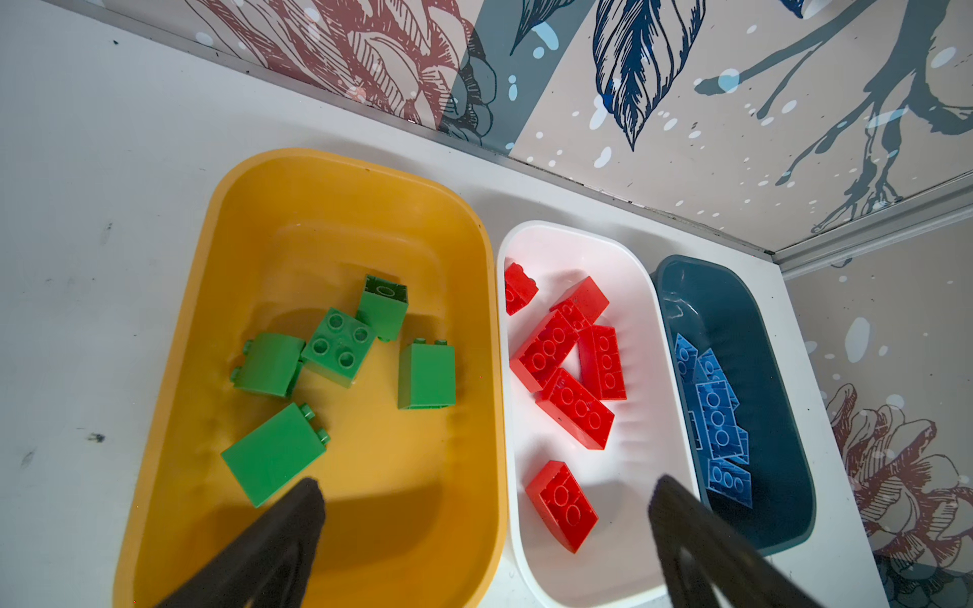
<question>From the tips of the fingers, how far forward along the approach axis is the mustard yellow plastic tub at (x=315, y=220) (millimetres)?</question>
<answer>187 millimetres</answer>
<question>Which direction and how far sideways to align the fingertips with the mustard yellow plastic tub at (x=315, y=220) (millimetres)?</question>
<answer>Left: 120 millimetres</answer>
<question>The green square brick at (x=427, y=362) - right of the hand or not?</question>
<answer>No</answer>
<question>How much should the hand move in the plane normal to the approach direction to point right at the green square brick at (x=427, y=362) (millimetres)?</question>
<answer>Left: 36 millimetres, down: 52 millimetres</answer>
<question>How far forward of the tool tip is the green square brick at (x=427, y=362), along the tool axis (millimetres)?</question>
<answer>126 millimetres</answer>
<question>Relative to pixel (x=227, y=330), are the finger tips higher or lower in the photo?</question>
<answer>Lower</answer>
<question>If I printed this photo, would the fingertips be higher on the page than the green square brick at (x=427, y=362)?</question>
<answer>No</answer>
